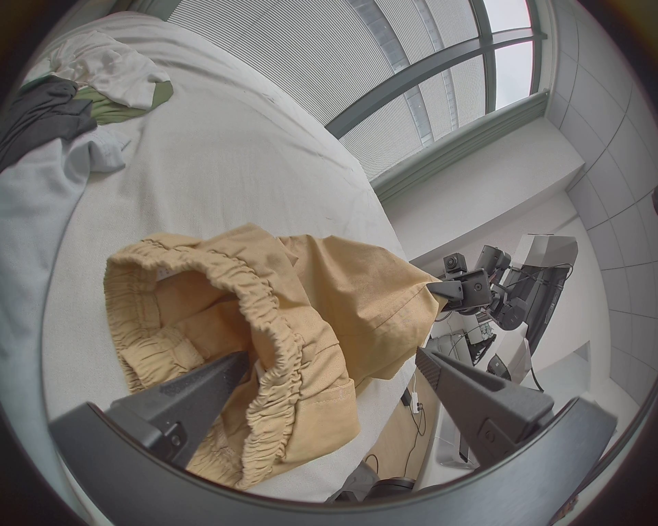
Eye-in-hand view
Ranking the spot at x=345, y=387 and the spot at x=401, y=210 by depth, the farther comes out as the spot at x=401, y=210.
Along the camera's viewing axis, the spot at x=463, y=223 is 1573 mm out.
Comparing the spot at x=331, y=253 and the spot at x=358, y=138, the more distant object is the spot at x=358, y=138.
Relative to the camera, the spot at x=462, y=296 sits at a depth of 212 mm.
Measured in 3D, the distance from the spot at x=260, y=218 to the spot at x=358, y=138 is 1474 mm.
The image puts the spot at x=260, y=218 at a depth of 240 mm.
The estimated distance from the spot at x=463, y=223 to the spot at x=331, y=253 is 1995 mm.
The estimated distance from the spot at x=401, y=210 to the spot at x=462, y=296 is 1951 mm.
